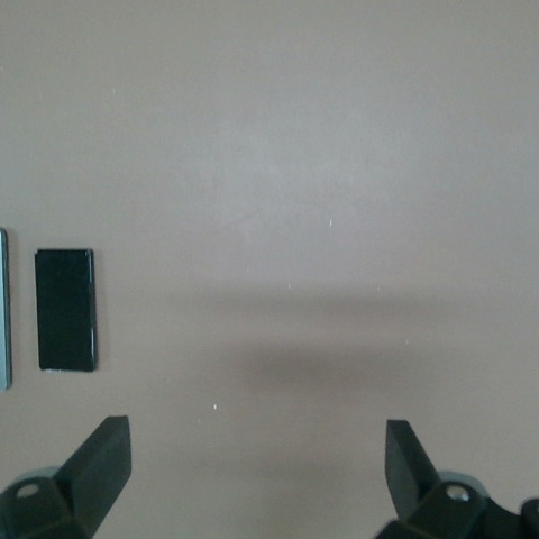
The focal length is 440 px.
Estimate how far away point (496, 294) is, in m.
0.54
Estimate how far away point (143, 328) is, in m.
0.55
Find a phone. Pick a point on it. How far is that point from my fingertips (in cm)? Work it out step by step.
Where the fingertips would meet: pixel (262, 429), depth ≈ 16.4 cm
Phone: pixel (62, 270), depth ≈ 54.1 cm
Ahead = object depth - fingertip depth = 54.1 - 16.4 = 37.7 cm
Right of the fingertips ≈ -27.6 cm
Down from the fingertips ≈ -6.1 cm
Distance = √(ahead² + right² + down²) = √(37.7² + (-27.6)² + (-6.1)²) = 47.1 cm
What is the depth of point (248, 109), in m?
0.52
